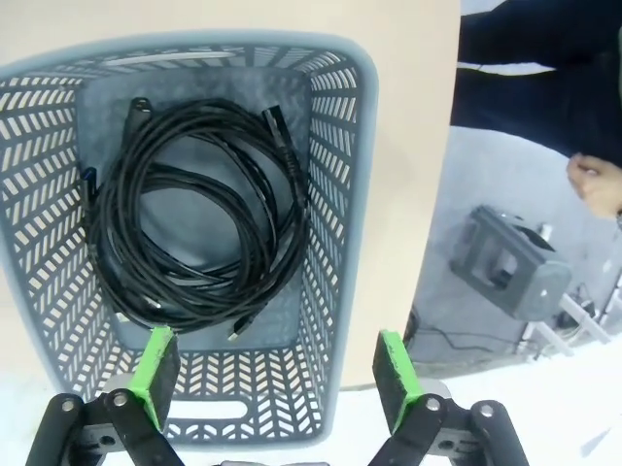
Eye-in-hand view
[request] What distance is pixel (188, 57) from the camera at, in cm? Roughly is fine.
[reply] ~19 cm.
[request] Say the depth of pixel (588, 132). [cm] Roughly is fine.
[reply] ~41 cm.
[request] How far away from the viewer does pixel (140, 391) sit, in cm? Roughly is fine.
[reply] ~9 cm.
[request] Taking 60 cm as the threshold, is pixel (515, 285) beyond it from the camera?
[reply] Yes.
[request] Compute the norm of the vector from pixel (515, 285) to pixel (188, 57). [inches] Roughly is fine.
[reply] ~50 in.
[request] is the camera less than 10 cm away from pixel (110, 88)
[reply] No.
